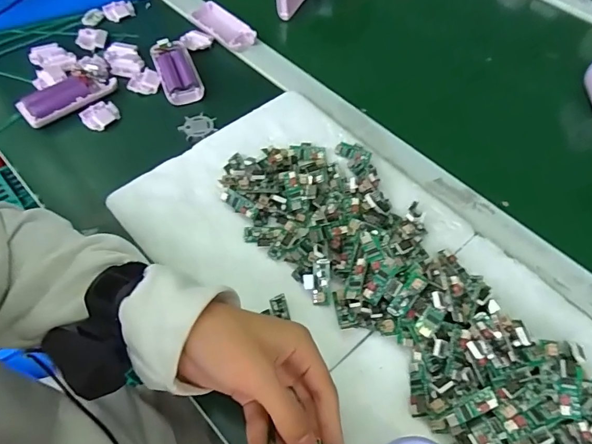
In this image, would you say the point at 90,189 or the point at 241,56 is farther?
the point at 241,56

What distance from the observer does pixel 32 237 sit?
0.332 meters

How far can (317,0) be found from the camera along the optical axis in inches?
26.71

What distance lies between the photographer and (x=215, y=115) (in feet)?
1.625

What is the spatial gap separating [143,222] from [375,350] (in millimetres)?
251

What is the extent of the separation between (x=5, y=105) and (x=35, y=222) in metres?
0.308

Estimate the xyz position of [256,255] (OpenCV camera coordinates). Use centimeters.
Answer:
(-3.6, 3.2, 38.3)

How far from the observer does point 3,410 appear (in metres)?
0.300

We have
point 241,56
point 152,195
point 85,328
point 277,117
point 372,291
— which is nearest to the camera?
point 85,328

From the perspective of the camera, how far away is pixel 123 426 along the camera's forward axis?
39.0 centimetres

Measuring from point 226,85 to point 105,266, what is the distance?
30.1cm

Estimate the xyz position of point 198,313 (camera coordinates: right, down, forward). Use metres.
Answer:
(-0.062, 0.058, 0.262)

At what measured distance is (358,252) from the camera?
0.358 m

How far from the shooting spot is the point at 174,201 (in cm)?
42.1

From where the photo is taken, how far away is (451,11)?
0.964 m

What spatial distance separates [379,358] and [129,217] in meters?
0.272

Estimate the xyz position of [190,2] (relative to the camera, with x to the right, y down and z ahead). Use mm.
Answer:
(-150, -310, 623)

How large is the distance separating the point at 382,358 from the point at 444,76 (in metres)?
0.976

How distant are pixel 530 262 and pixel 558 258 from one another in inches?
1.14

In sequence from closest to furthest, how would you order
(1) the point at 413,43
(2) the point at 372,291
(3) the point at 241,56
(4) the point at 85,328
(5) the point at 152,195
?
(4) the point at 85,328 < (2) the point at 372,291 < (5) the point at 152,195 < (3) the point at 241,56 < (1) the point at 413,43

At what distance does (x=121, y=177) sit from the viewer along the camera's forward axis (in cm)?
44.0

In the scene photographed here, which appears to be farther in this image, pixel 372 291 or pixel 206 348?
pixel 372 291

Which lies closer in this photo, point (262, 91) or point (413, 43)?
point (262, 91)
